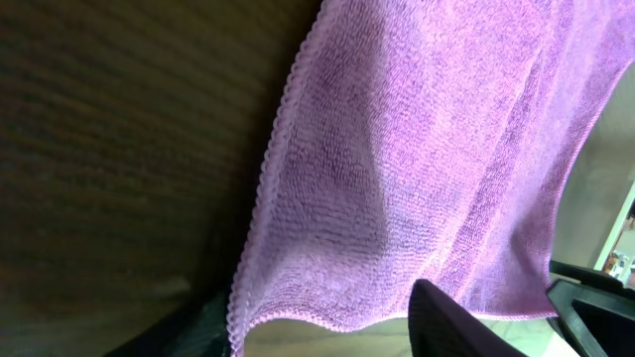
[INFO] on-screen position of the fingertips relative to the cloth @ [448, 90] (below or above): Below
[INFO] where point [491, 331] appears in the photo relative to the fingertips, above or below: Below
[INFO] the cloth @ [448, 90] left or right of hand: Right
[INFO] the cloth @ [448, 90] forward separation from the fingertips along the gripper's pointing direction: 62 mm
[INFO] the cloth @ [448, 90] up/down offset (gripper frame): Up by 47 mm
